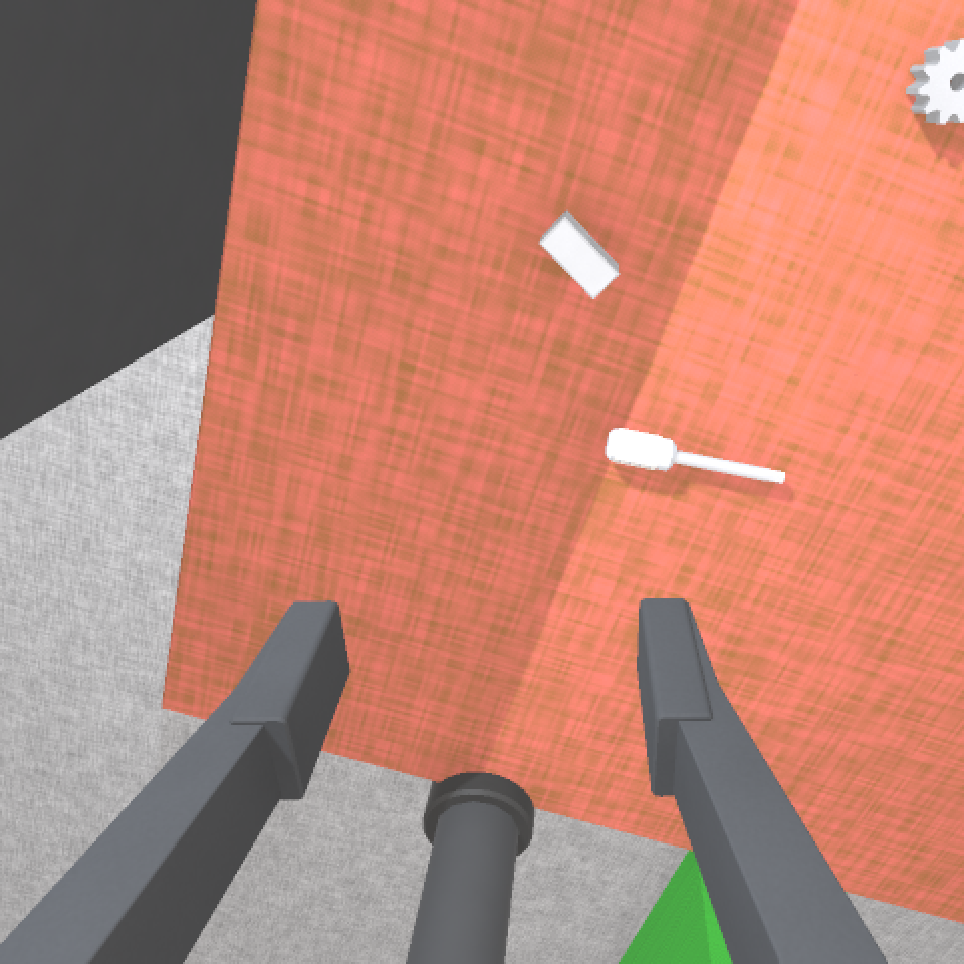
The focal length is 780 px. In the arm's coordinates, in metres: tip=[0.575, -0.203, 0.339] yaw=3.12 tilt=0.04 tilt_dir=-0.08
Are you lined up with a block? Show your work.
Block: at (579, 254)
Spot straight below the gripper: (561, 293)
Error right in the image ~ 0.011 m
Error up in the image ~ 0.027 m
Image right, in the arm's axes = (cos(yaw), sin(yaw)) = (cos(3.12), sin(3.12)) = (-1.000, 0.022)
Image up, in the arm's axes = (-sin(yaw), cos(yaw)) = (-0.022, -1.000)
Move = error right * image right + error up * image up = 0.011 * (-1.000, 0.022) + 0.027 * (-0.022, -1.000) = (-0.012, -0.027) m
Goal = tip + move = (0.575, -0.203) + (-0.012, -0.027) = (0.563, -0.230) m
Length of the move = sqrt((-0.012)**2 + (-0.027)**2) = 0.030 m
Lined up (within 0.02 m)? 0.030 >= 0.02, so no
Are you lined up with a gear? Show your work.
Gear: at (950, 81)
Spot straight below the gripper: (561, 293)
Error right in the image ~ 0.199 m
Error up in the image ~ 0.108 m
Image right, in the arm's axes = (cos(yaw), sin(yaw)) = (cos(3.12), sin(3.12)) = (-1.000, 0.022)
Image up, in the arm's axes = (-sin(yaw), cos(yaw)) = (-0.022, -1.000)
Move = error right * image right + error up * image up = 0.199 * (-1.000, 0.022) + 0.108 * (-0.022, -1.000) = (-0.201, -0.104) m
Goal = tip + move = (0.575, -0.203) + (-0.201, -0.104) = (0.374, -0.307) m
Length of the move = sqrt((-0.201)**2 + (-0.104)**2) = 0.226 m
Lined up (within 0.02 m)? 0.226 >= 0.02, so no
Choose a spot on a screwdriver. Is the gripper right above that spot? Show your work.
Screwdriver: at (665, 450)
Spot straight below the gripper: (561, 293)
Error right in the image ~ 0.063 m
Error up in the image ~ -0.091 m
Image right, in the arm's axes = (cos(yaw), sin(yaw)) = (cos(3.12), sin(3.12)) = (-1.000, 0.022)
Image up, in the arm's axes = (-sin(yaw), cos(yaw)) = (-0.022, -1.000)
Move = error right * image right + error up * image up = 0.063 * (-1.000, 0.022) + (-0.091) * (-0.022, -1.000) = (-0.061, 0.092) m
Goal = tip + move = (0.575, -0.203) + (-0.061, 0.092) = (0.514, -0.111) m
Length of the move = sqrt((-0.061)**2 + 0.092**2) = 0.110 m
Lined up (within 0.02 m)? 0.110 >= 0.02, so no
